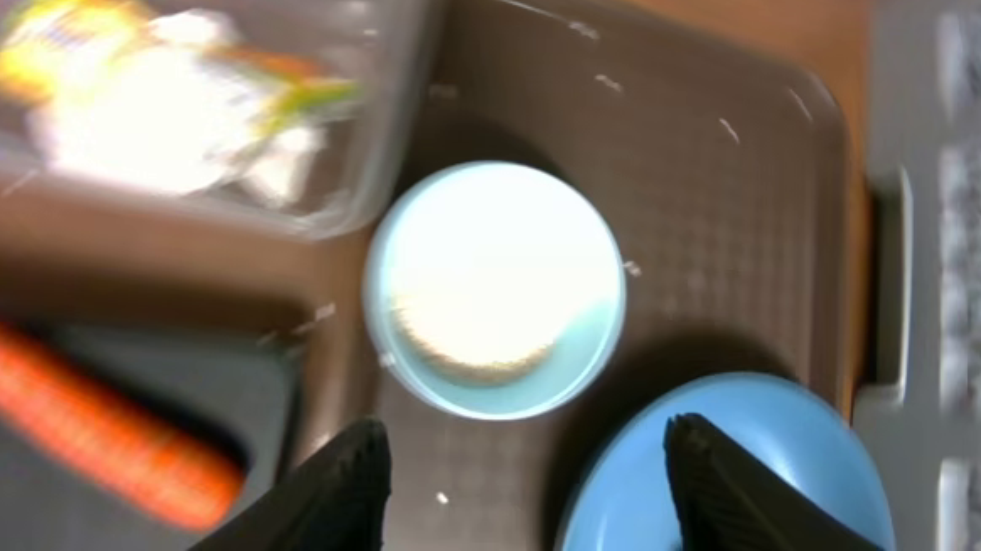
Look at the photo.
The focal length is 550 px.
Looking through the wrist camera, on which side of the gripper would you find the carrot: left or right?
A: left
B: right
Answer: A: left
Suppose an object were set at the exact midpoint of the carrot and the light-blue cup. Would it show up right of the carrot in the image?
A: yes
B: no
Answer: A: yes
